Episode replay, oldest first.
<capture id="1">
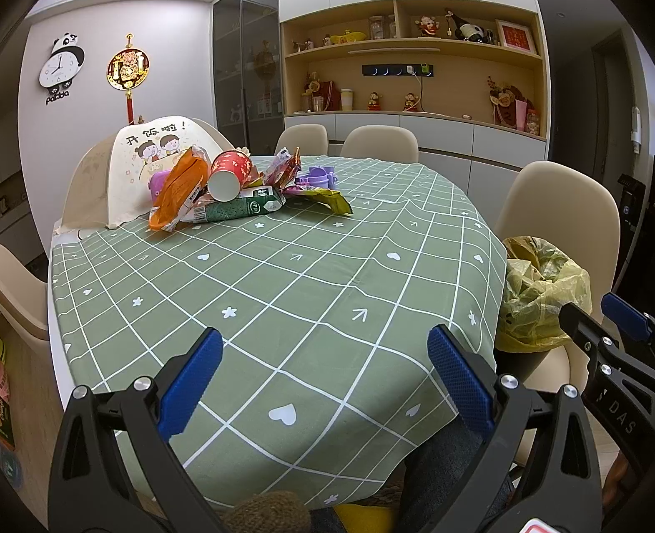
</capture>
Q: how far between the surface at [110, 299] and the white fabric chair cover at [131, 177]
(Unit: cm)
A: 39.8
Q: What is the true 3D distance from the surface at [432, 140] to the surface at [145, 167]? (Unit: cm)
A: 131.6
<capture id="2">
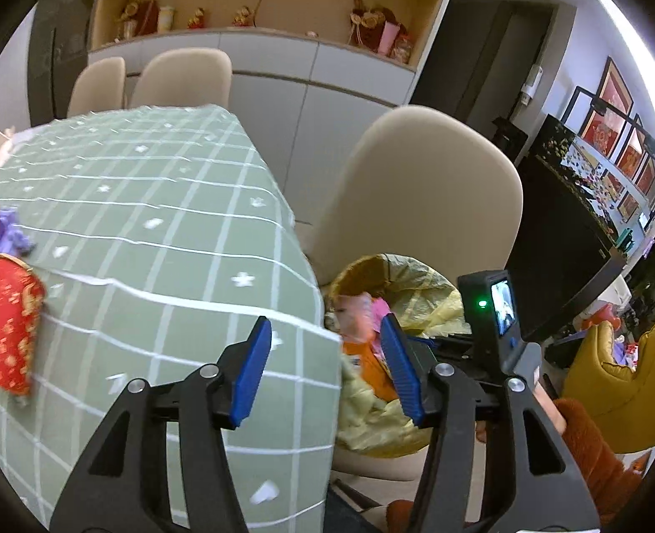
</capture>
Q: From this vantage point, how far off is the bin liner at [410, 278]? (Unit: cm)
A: 33.9
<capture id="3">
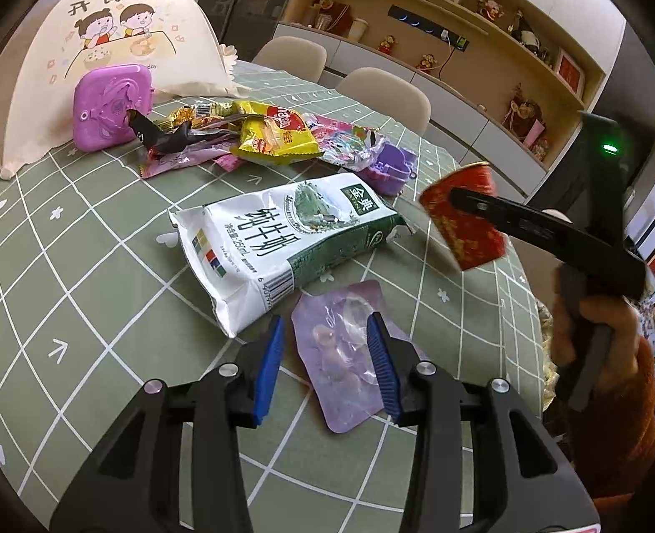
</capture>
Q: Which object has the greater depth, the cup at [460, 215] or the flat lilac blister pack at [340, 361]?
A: cup
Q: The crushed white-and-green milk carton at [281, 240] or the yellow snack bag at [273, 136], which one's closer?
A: crushed white-and-green milk carton
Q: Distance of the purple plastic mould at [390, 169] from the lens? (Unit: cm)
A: 23.7
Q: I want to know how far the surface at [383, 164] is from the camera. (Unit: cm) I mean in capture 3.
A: 24.3
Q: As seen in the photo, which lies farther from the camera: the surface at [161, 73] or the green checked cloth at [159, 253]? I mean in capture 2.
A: surface at [161, 73]
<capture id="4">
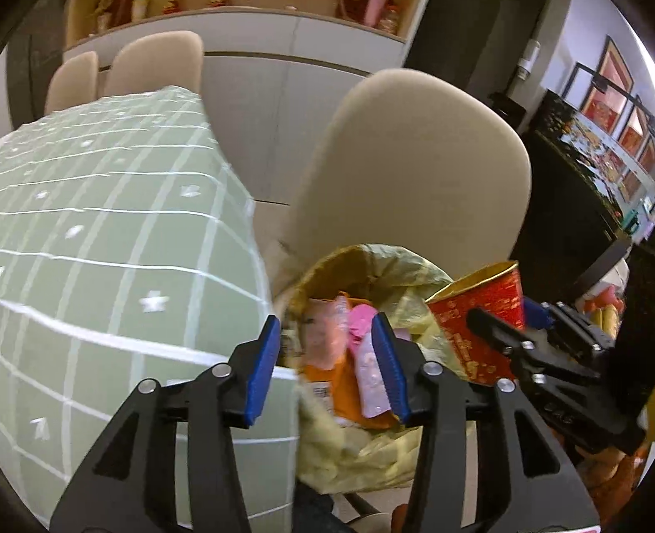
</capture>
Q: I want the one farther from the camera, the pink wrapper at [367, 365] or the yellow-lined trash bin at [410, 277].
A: yellow-lined trash bin
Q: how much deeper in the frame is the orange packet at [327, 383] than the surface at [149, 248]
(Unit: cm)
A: 5.5
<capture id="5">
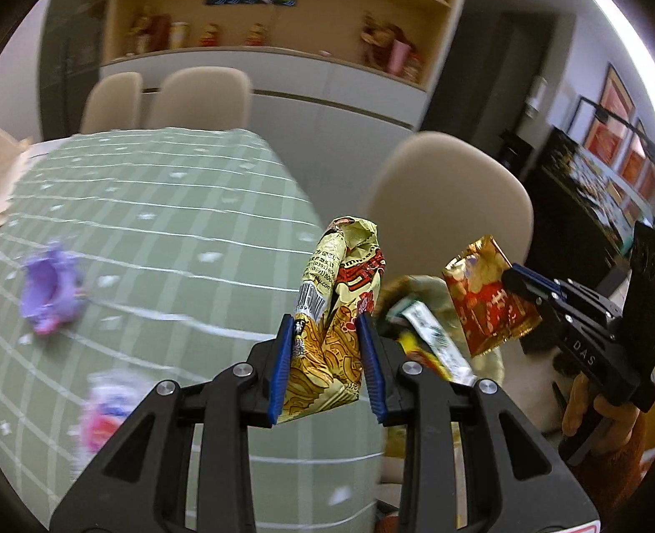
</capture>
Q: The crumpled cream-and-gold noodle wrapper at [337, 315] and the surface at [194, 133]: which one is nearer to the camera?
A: crumpled cream-and-gold noodle wrapper at [337, 315]
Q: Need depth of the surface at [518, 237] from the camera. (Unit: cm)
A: 45.1
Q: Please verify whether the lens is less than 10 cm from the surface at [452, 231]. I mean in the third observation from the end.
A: no
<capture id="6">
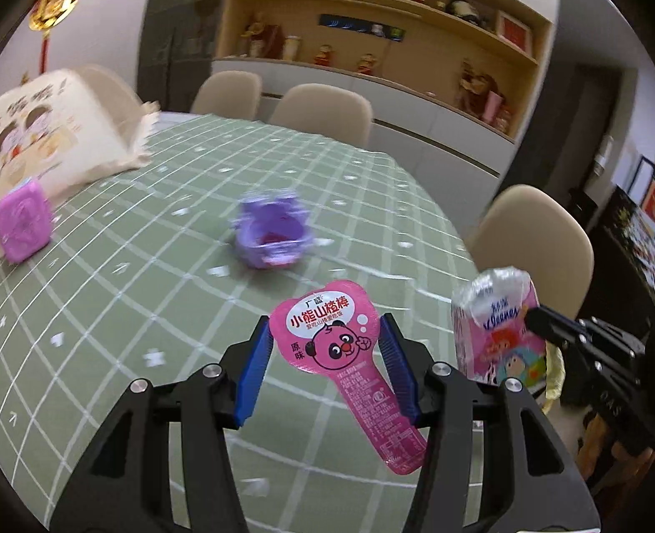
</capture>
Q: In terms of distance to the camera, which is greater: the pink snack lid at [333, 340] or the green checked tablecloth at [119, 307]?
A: green checked tablecloth
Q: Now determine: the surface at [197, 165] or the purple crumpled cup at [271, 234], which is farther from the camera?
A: surface at [197, 165]
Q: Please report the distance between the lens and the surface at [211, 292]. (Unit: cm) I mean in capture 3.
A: 10.7
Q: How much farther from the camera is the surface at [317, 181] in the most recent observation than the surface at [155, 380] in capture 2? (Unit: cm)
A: 27.0
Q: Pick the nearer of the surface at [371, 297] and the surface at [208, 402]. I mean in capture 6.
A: surface at [208, 402]
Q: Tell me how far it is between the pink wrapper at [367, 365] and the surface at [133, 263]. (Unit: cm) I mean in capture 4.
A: 18.9
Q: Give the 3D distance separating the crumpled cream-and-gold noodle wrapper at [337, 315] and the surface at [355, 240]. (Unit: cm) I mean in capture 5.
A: 6.0
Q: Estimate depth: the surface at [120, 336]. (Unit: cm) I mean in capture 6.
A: 14.3
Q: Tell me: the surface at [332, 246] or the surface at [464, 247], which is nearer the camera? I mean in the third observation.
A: surface at [332, 246]
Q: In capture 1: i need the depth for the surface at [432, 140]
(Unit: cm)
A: 118.5
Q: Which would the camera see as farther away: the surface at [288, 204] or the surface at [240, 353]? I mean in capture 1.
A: surface at [288, 204]
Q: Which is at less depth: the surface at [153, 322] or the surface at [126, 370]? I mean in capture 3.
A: surface at [126, 370]
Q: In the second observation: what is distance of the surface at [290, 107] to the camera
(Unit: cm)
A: 93.1
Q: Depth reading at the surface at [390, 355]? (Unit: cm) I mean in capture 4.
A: 8.9
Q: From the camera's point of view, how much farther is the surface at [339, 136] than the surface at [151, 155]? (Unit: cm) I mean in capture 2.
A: 77.9
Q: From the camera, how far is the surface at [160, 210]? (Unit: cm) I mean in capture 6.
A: 25.4
